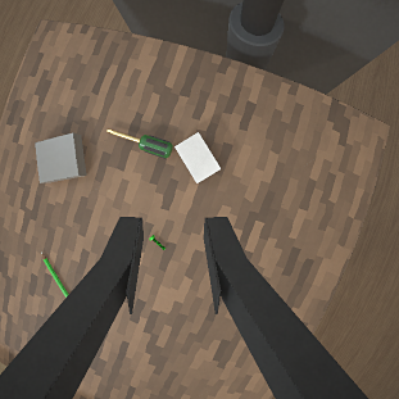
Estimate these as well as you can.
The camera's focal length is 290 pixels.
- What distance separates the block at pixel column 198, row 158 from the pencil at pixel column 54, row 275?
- A straight line from the block at pixel column 198, row 158 to the pencil at pixel column 54, row 275 would be 32.0 cm long.
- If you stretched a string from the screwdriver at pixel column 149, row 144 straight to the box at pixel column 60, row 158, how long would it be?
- The estimated distance from the box at pixel column 60, row 158 to the screwdriver at pixel column 149, row 144 is 14.4 cm.
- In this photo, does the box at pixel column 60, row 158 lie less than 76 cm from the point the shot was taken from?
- yes
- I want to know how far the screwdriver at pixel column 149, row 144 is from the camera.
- Judging by eye, the screwdriver at pixel column 149, row 144 is 40.0 cm from the camera.
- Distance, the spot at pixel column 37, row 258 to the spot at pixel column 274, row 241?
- The segment joining the spot at pixel column 37, row 258 and the spot at pixel column 274, row 241 has a length of 40.7 cm.
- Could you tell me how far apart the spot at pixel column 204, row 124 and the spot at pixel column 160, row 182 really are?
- Measured point to point, the spot at pixel column 204, row 124 and the spot at pixel column 160, row 182 are 11.1 cm apart.
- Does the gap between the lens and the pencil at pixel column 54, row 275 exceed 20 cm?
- yes
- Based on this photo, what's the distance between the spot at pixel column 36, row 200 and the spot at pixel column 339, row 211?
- Straight-line distance, the spot at pixel column 36, row 200 to the spot at pixel column 339, row 211: 50.8 cm.
